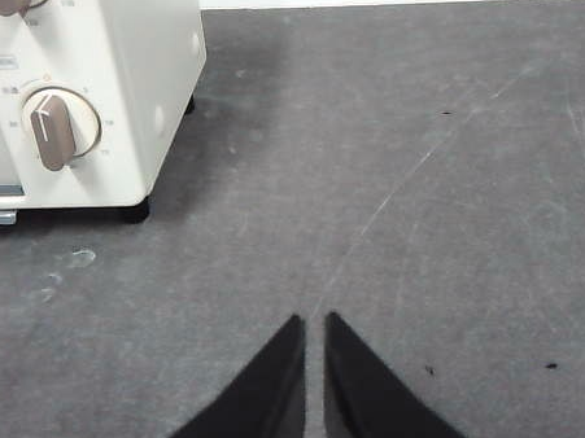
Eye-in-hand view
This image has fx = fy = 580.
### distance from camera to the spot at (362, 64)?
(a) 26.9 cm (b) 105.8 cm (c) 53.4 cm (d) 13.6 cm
c

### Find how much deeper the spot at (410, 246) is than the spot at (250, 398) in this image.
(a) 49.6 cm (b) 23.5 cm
b

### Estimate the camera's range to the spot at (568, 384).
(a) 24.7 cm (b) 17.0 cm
a

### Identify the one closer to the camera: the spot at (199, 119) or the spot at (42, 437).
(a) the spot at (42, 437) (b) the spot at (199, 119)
a

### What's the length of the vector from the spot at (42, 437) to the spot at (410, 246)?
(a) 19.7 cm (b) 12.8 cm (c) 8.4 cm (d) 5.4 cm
a

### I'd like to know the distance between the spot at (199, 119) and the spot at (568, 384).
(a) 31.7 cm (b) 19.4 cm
a

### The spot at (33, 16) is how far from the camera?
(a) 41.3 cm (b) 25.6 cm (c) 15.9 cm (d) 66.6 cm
b

